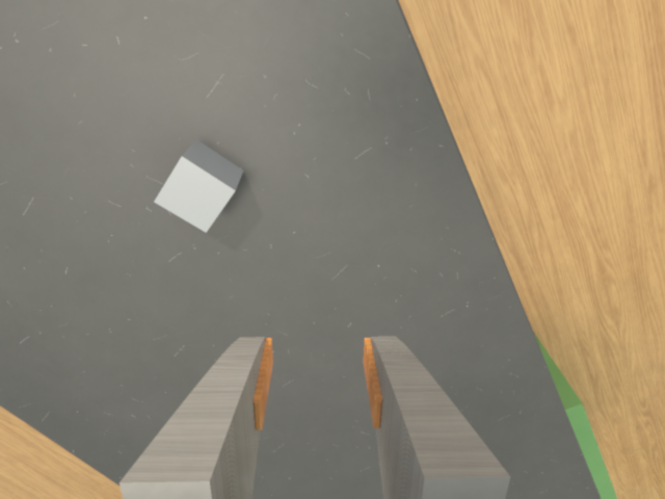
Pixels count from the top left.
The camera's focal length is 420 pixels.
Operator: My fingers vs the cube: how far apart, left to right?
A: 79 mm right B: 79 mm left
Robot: B: 79 mm left
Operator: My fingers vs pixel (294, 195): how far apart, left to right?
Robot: 19 mm left
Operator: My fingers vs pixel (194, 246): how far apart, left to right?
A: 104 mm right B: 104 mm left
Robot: B: 104 mm left
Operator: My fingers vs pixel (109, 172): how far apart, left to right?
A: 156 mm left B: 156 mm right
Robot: A: 156 mm left
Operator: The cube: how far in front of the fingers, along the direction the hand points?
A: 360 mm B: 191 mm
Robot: B: 191 mm
